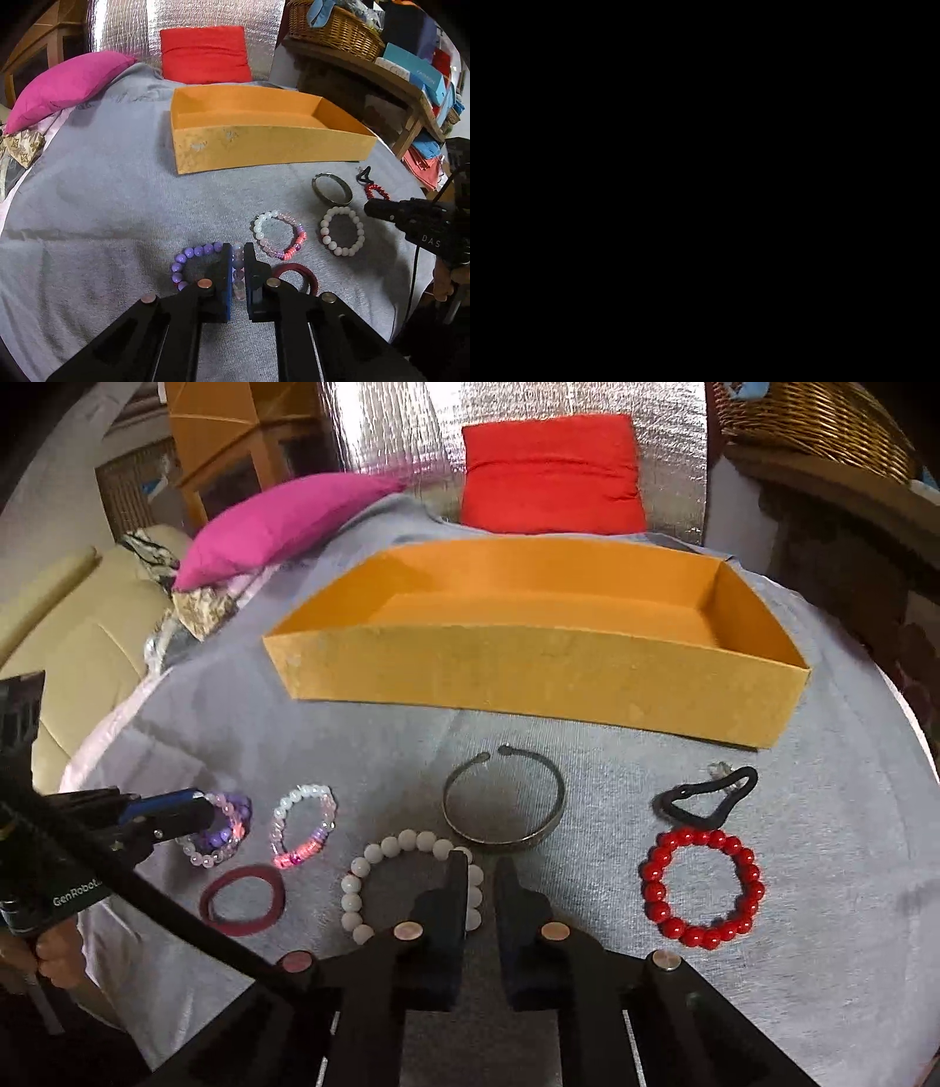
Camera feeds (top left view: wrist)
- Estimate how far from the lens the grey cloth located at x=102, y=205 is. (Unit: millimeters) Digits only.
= 176
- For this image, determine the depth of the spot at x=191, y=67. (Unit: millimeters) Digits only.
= 572
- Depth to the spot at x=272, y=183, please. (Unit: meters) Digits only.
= 0.224
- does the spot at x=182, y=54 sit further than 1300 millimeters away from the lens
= no
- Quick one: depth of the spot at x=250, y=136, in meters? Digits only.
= 0.199
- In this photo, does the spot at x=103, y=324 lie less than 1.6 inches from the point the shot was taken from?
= no
